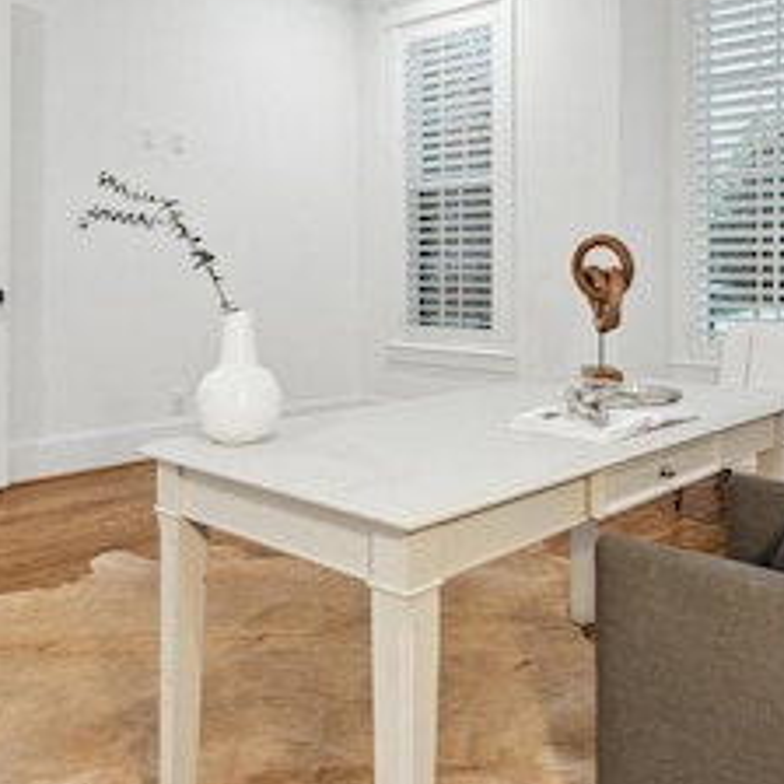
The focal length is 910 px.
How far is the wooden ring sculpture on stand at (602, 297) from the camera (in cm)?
202.7
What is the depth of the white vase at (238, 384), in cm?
168.8
